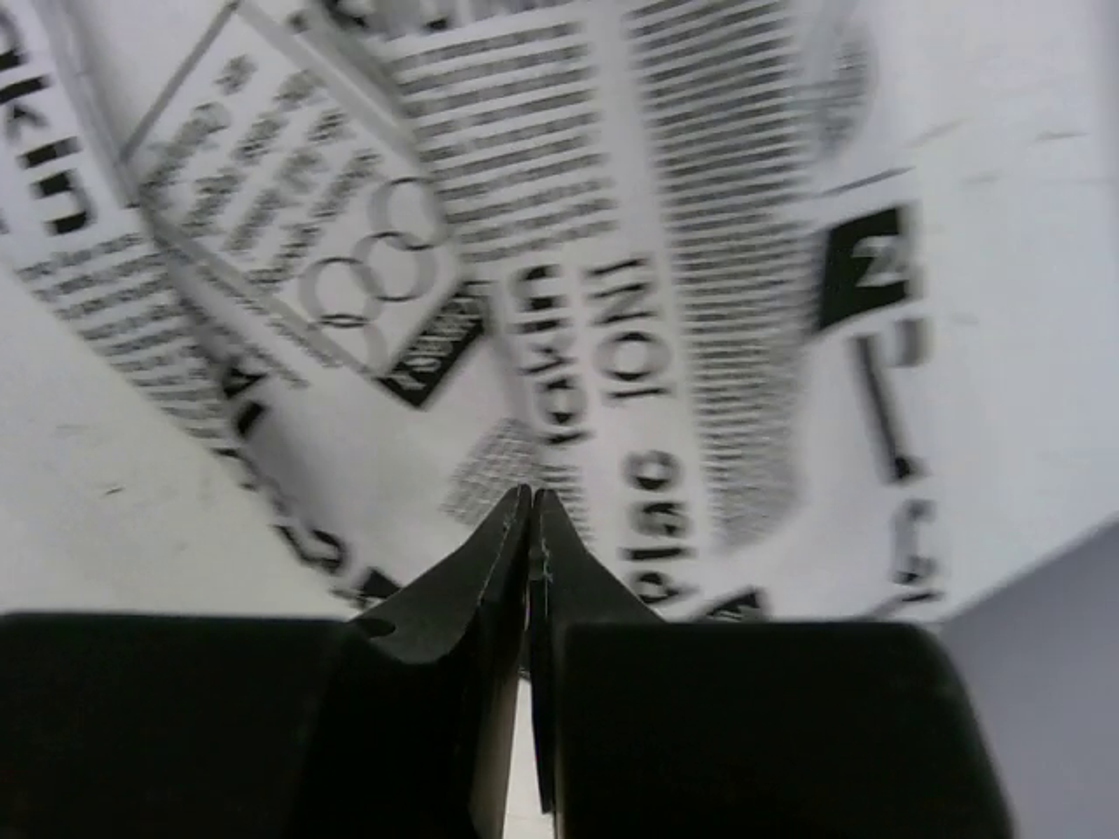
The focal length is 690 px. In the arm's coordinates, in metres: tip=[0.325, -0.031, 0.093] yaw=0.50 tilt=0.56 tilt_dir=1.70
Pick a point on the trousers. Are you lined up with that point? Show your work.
Trousers: pixel (577, 210)
Where the gripper would land: (488, 398)
Offset right in the image: about 0.028 m
Offset up in the image: about 0.058 m
Image right, in the arm's axes = (cos(yaw), sin(yaw)) = (cos(0.50), sin(0.50)) = (0.878, 0.479)
Image up, in the arm's axes = (-sin(yaw), cos(yaw)) = (-0.479, 0.878)
Move = offset right * image right + offset up * image up = 0.028 * (0.878, 0.479) + 0.058 * (-0.479, 0.878) = (-0.003, 0.064) m
New position = tip + move = (0.325, -0.031) + (-0.003, 0.064) = (0.322, 0.033) m
Distance to move = sqrt((-0.003)^2 + 0.064^2) = 0.064 m
Lined up (within 0.02 m)? 0.064 >= 0.02, so no
